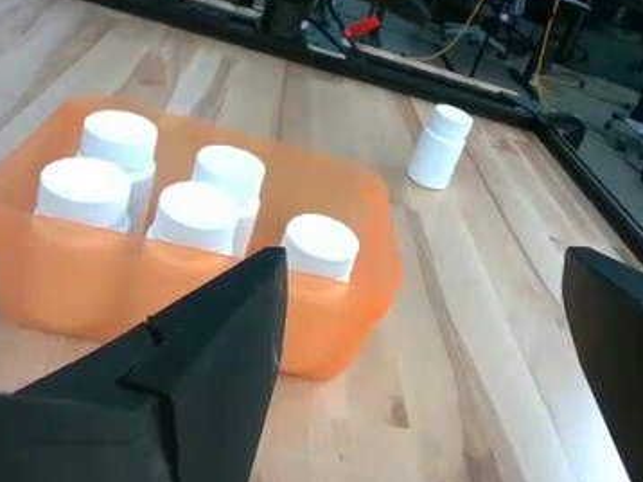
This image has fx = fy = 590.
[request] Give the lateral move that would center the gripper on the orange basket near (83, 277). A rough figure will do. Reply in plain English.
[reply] Probably 14 centimeters left.
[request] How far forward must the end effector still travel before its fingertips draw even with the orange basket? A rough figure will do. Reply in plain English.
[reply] 12 centimeters more.
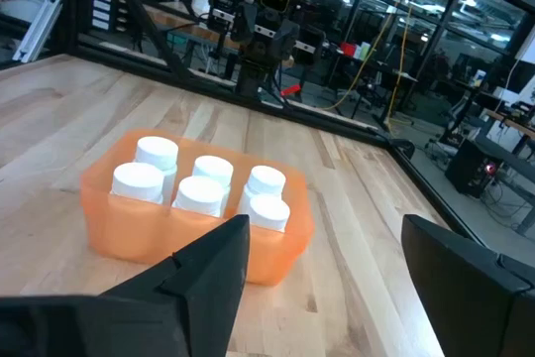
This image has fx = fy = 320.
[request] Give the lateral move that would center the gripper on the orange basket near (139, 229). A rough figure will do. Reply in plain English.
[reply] Probably 13 centimeters left.
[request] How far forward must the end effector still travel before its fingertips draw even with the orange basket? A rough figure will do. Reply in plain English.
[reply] 12 centimeters more.
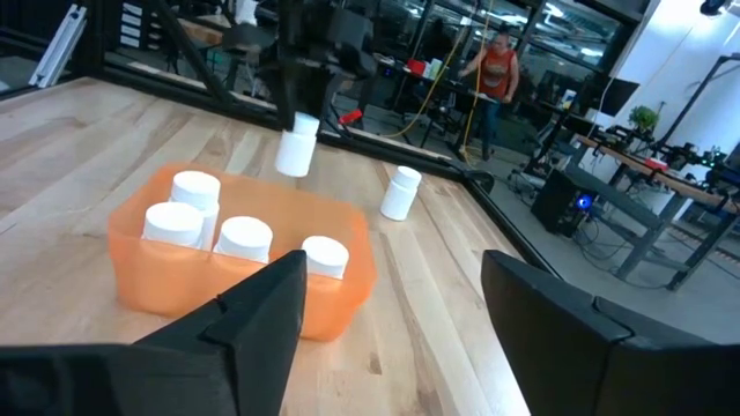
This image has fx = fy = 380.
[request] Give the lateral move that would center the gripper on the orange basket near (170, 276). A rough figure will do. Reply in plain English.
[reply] Probably 14 centimeters left.
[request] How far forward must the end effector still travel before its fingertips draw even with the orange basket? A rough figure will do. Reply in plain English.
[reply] 12 centimeters more.
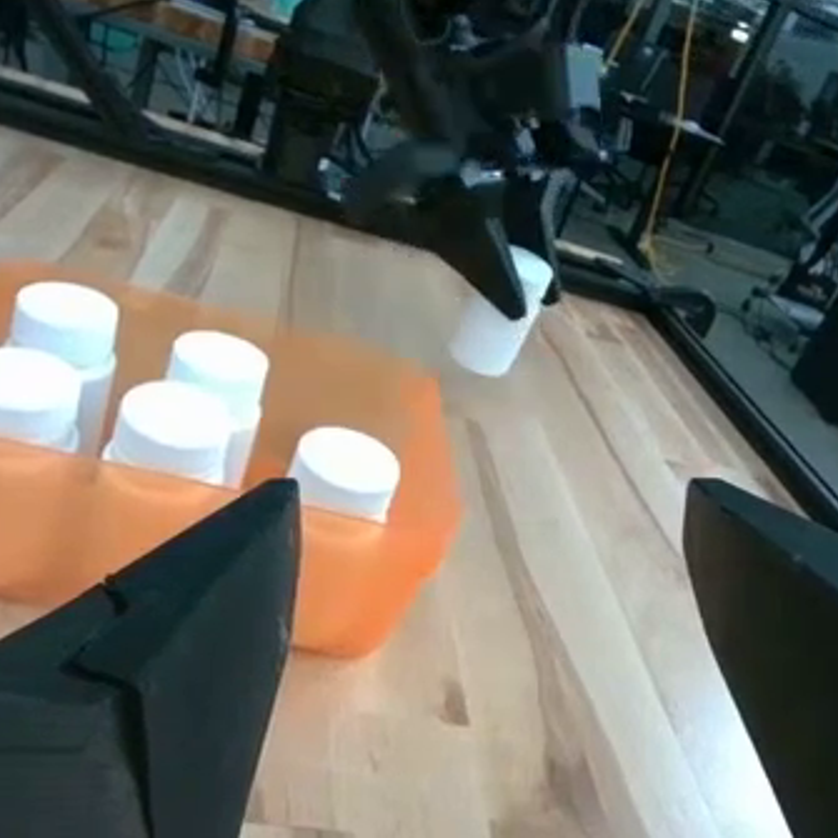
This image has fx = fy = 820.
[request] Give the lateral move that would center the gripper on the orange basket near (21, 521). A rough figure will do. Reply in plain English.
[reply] Probably 13 centimeters left.
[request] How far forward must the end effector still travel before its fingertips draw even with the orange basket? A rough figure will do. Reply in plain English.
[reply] 12 centimeters more.
